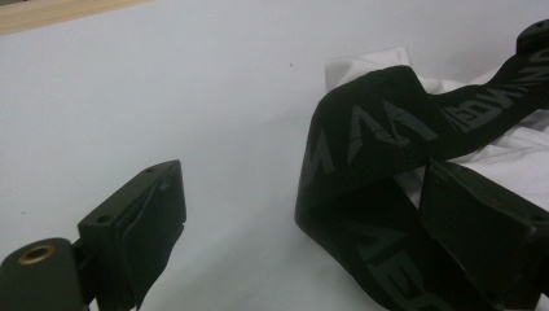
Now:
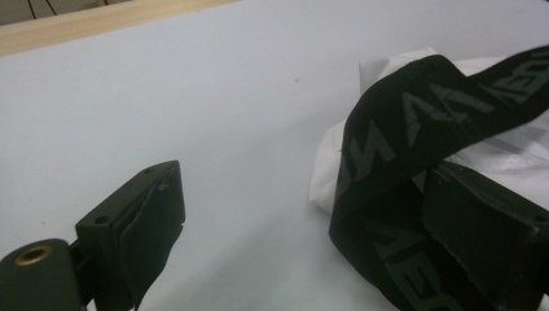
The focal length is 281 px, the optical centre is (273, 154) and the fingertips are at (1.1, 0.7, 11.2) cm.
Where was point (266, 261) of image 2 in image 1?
[255, 257]
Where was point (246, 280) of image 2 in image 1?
[235, 277]
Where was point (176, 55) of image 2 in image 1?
[170, 40]
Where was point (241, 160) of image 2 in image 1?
[233, 154]
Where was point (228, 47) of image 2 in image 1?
[221, 33]
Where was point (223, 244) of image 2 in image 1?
[213, 239]
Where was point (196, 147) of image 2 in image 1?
[189, 140]
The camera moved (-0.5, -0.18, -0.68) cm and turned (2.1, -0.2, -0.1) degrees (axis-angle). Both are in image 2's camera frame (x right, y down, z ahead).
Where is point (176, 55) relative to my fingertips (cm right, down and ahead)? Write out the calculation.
Same point in image 1: (170, 40)
Lens distortion: small
Without the rotation = (170, 40) rotated by (-2.1, 0.2, 0.1) degrees = (173, 52)
Disparity in x = 173 − 176 = -3 px, too small to triangulate
Estimated depth ≈ 23.4 cm
Right of the camera = (x − centre x) × depth ÷ focal length = (176 − 273) × 23.4 ÷ 281 = -8.1 cm
Down from the camera = (y − centre y) × depth ÷ focal length = (55 − 154) × 23.4 ÷ 281 = -8.2 cm
From the fingertips = (right, down, depth) − fingertips = (-8.1, -8.2, 23.4) − (1.1, 0.7, 11.2) = (-9.2, -8.9, 12.2) cm
Between the fingers? no
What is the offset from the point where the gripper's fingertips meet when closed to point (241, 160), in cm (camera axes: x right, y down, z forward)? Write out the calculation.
Same point in image 1: (233, 154)
Lens distortion: small
Without the rotation = (233, 154) rotated by (-2.1, 0.2, 0.1) degrees = (234, 164)
Disparity in x = 234 − 241 = -7 px, too small to triangulate
Estimated depth ≈ 17.1 cm
Right of the camera = (x − centre x) × depth ÷ focal length = (241 − 273) × 17.1 ÷ 281 = -1.9 cm
Down from the camera = (y − centre y) × depth ÷ focal length = (160 − 154) × 17.1 ÷ 281 = 0.4 cm
From the fingertips = (right, down, depth) − fingertips = (-1.9, 0.4, 17.1) − (1.1, 0.7, 11.2) = (-3.0, -0.3, 5.9) cm
Between the fingers? no
